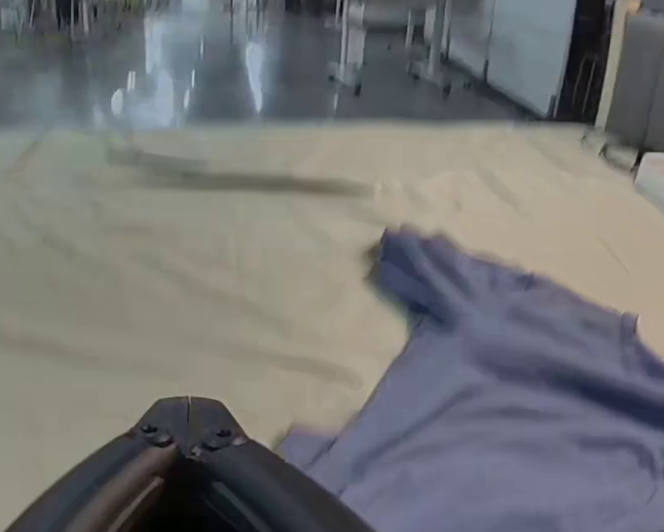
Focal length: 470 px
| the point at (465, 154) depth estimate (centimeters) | 92.8 |
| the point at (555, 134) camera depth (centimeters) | 113.0 |
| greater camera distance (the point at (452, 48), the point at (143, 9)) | point at (143, 9) |
